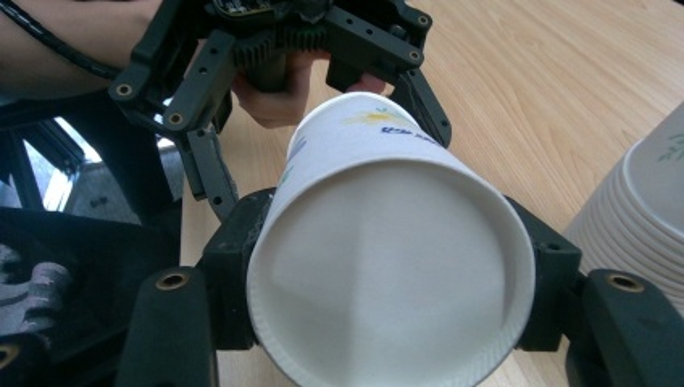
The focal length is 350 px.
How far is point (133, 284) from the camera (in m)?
0.309
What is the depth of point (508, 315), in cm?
7.3
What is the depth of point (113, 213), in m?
1.111
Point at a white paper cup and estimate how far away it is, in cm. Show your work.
Location: (391, 273)
Edges: (260, 240), (528, 240)
Span in pixels = 528 - 260 = 268 px
Physical span: about 5.3 cm
Distance from the camera = focal length * physical span / span in pixels = 350 * 5.3 / 268 = 6.9 cm
